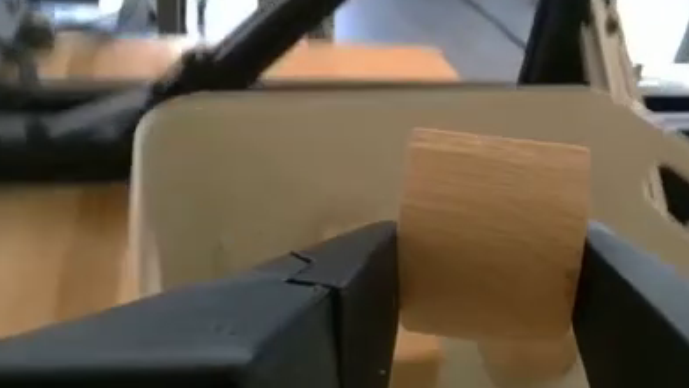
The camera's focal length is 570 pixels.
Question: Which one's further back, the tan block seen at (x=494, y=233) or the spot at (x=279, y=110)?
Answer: the spot at (x=279, y=110)

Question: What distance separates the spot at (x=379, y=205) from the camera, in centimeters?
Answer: around 23.2 centimeters

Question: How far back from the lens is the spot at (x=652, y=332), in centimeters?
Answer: around 6.6 centimeters

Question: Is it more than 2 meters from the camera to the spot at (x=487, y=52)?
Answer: yes

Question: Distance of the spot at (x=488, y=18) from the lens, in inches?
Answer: around 135.0 inches

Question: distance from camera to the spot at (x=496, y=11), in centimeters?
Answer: around 355.6 centimeters

